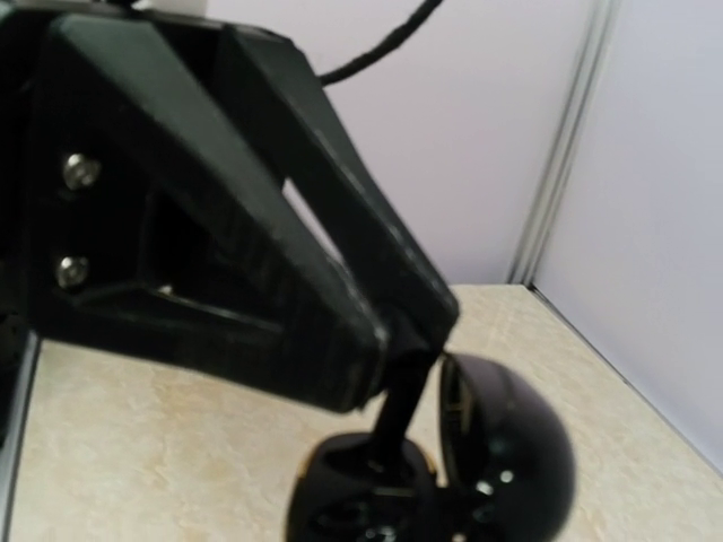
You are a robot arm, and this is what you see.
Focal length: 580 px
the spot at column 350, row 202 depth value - 4.1 inches
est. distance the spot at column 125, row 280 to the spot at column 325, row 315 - 2.1 inches
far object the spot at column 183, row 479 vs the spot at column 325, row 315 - the spot at column 183, row 479
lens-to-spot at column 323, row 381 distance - 3.3 inches
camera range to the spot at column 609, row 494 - 20.8 inches
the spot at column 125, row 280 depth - 4.4 inches
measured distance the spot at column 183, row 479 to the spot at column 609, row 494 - 16.1 inches
